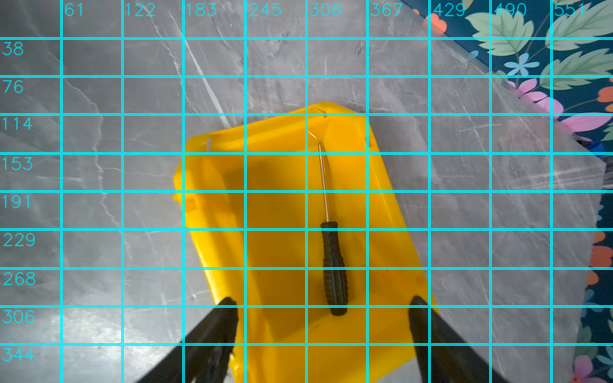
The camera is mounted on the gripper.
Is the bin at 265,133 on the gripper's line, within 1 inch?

Nope.

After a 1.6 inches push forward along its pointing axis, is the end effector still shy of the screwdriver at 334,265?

Yep.

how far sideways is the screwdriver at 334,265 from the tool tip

0.7 inches to the right.

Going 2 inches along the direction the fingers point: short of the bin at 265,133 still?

Yep.

